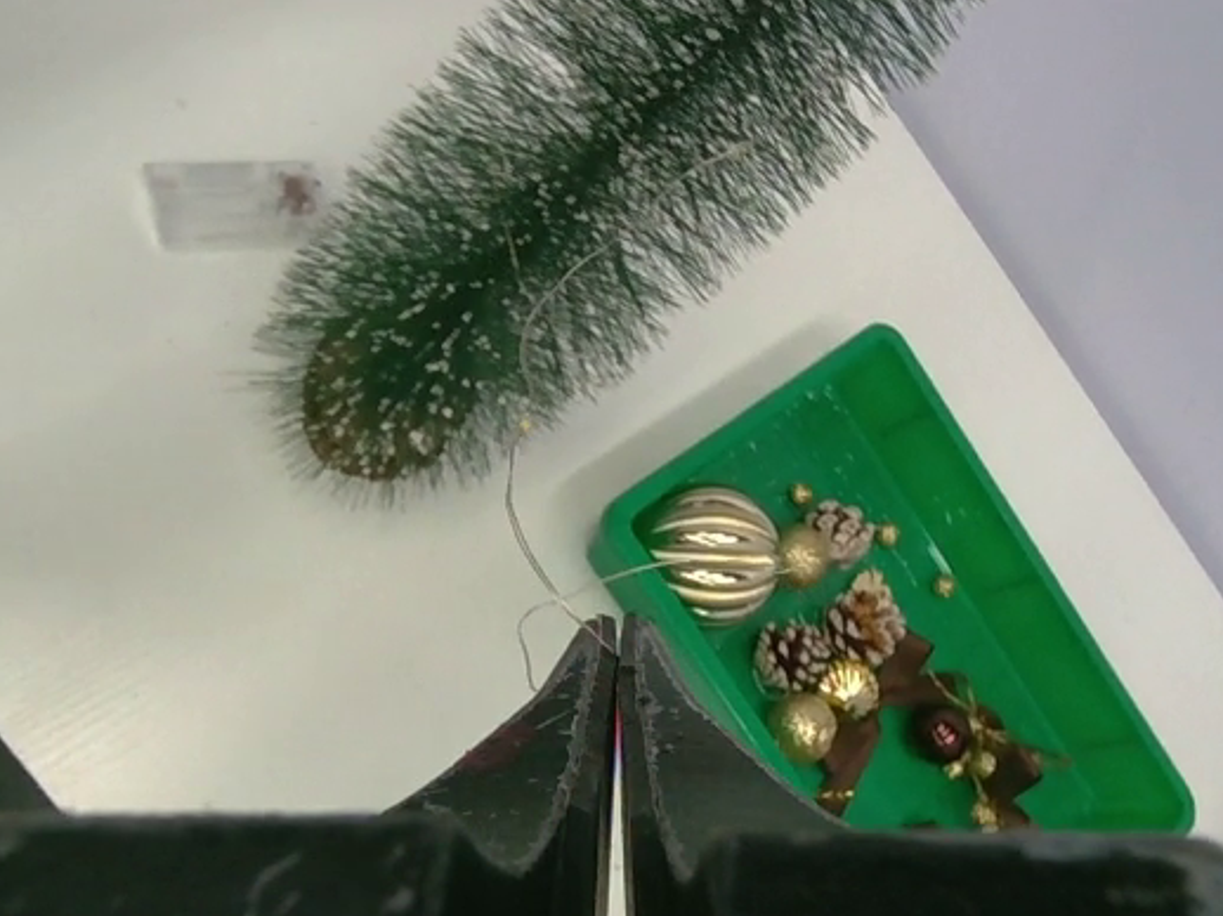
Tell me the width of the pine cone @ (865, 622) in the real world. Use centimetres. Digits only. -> 4.1
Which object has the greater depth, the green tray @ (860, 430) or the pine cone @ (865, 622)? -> green tray
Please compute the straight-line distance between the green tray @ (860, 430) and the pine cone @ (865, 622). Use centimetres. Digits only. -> 14.0
